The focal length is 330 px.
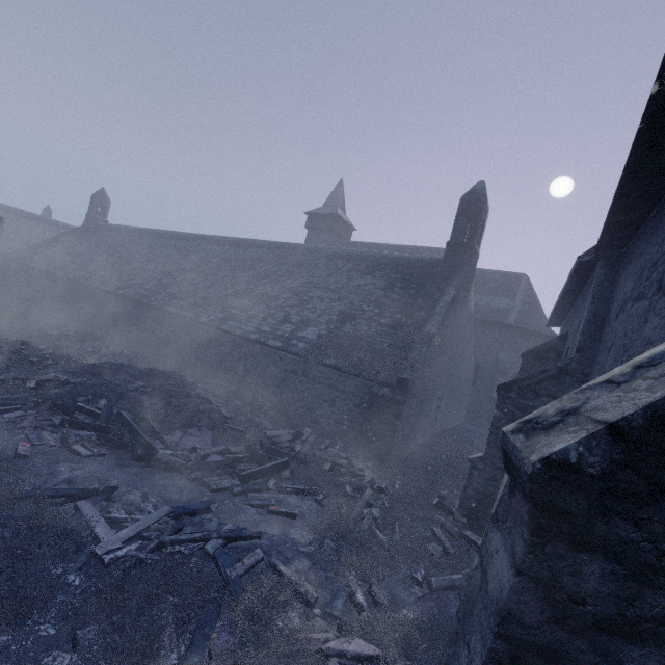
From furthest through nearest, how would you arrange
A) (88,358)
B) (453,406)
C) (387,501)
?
(453,406) → (88,358) → (387,501)

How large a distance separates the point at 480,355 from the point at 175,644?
24106 mm

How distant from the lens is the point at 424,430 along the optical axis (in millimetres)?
15406

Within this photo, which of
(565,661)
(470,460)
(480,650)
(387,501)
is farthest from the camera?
(387,501)

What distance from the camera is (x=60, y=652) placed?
3750 mm

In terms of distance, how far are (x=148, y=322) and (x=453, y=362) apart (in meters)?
17.7

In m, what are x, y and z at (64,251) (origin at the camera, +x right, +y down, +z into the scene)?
(-25.57, -7.70, 31.78)

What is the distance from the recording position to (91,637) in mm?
3762

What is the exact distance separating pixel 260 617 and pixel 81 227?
4666 cm

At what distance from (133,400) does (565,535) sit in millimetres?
12281

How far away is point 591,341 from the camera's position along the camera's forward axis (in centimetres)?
691

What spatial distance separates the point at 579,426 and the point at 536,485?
389mm

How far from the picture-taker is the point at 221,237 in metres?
27.0

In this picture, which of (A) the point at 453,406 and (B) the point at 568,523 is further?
(A) the point at 453,406

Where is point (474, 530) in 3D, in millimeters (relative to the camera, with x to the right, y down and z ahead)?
(3301, 4607, 7738)

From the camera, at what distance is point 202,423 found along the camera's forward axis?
405 inches

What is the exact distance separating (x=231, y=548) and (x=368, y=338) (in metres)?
9.07

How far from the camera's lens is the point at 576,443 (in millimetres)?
1599

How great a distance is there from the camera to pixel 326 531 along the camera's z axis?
6969 millimetres

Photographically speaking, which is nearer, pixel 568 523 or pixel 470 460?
pixel 568 523

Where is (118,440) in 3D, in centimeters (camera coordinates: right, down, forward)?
(-542, 273, 845)

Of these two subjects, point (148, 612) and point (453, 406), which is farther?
point (453, 406)

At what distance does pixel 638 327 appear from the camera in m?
4.26
